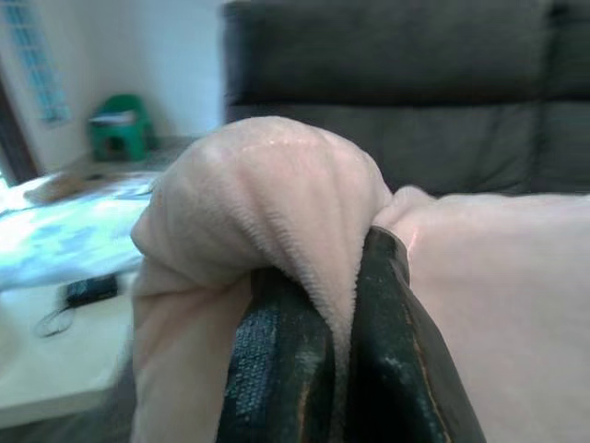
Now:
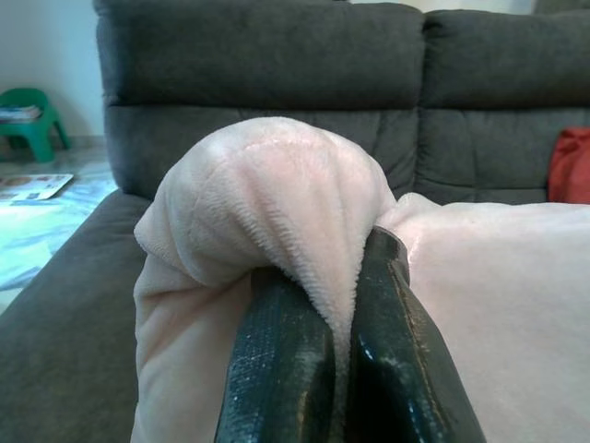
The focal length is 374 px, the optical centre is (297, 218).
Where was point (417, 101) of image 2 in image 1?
[537, 94]
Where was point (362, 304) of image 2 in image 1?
on the gripper
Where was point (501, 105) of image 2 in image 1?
out of view
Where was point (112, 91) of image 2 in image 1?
[235, 91]
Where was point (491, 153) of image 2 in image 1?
out of view
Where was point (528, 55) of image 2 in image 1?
out of view
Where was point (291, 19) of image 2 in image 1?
[408, 15]
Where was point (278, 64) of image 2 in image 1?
[393, 60]
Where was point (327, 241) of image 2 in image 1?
moved
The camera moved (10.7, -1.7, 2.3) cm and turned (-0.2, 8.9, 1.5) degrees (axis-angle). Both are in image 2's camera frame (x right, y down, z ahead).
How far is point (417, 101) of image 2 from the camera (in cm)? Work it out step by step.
Same point in image 1: (537, 94)
Lens distortion: small
With the camera's turn undone = (537, 94) rotated by (0.2, -8.9, -1.5) degrees = (459, 97)
Shift in x = 459 − 417 = 42 px
Pixels from centre = 459 − 297 = 162 px
Depth = (focal length × move right − pixels from centre × move ahead) ÷ shift = (374 × 10.7 − 162 × 2.3) ÷ 42 = (4001.8 − 372.6) ÷ 42 = 3629.2 ÷ 42 = 86.4 cm
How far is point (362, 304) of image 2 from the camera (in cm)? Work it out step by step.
Same point in image 1: it moves with the camera, so can't triangulate
Estimated depth ≈ 6.1 cm
